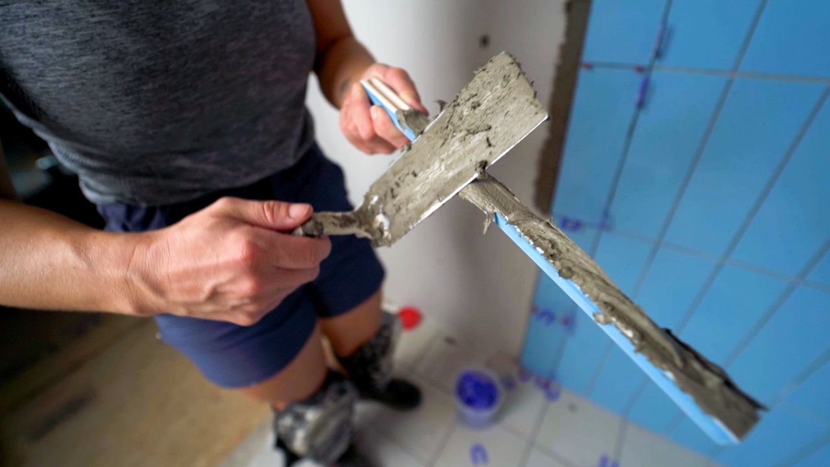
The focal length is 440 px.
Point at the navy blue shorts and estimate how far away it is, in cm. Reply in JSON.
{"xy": [297, 310], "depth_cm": 78.3}
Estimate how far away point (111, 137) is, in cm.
60.5
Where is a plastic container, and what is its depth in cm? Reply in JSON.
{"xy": [478, 396], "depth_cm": 115.2}
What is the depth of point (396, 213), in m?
0.587
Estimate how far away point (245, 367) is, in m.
0.730
